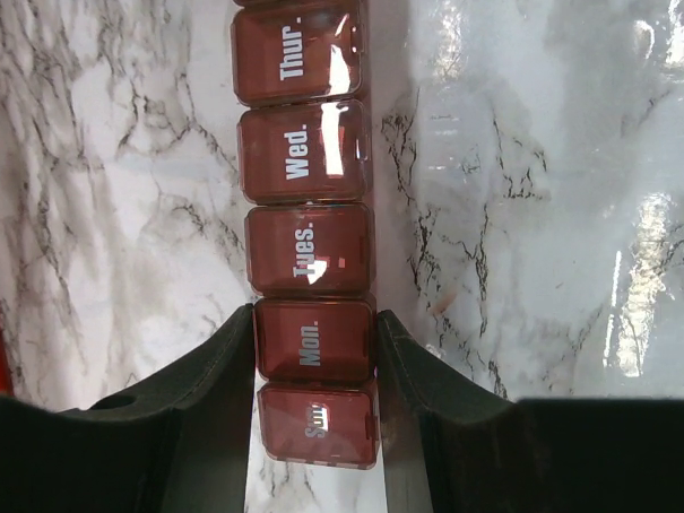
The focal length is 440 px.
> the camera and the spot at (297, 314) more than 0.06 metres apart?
yes
